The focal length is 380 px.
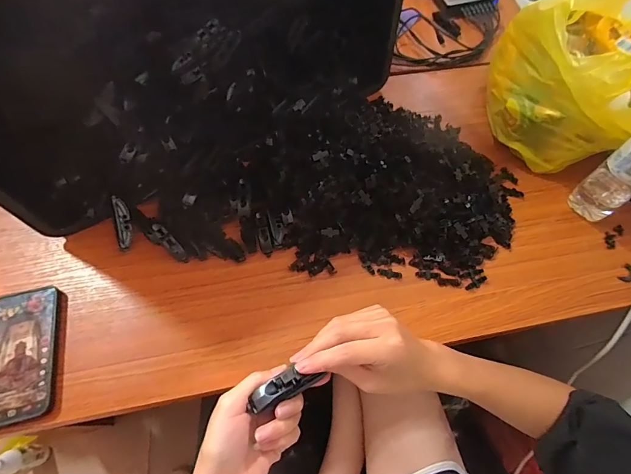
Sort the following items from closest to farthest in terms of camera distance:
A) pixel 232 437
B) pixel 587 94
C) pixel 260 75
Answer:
1. pixel 232 437
2. pixel 587 94
3. pixel 260 75

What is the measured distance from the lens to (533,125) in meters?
0.555

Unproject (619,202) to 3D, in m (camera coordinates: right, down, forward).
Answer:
(0.458, -0.052, 0.530)

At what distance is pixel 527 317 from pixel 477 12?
0.681 m

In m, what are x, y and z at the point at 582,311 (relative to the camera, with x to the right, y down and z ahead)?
(0.370, 0.102, 0.492)

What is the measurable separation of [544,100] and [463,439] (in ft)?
2.422

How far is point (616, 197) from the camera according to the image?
0.533 m

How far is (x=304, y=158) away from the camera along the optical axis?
0.567 m

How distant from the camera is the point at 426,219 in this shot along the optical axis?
53.1 cm

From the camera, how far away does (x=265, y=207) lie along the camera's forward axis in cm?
57.4

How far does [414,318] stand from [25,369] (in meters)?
0.493

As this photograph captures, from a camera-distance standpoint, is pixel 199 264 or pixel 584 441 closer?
pixel 584 441

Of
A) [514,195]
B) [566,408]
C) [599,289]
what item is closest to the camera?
[566,408]

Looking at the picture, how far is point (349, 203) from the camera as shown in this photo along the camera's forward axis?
1.774ft

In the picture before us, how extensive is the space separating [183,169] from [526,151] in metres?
0.550

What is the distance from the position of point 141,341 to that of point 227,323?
113 millimetres

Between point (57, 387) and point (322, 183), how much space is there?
1.377ft

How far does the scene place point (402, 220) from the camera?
0.532m

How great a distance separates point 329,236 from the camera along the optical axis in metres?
0.540

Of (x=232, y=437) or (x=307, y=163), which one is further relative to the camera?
(x=307, y=163)

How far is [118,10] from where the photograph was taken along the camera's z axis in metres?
0.648

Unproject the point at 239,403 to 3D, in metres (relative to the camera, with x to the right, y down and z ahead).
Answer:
(-0.059, 0.130, 0.303)

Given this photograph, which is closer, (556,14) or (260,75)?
(556,14)
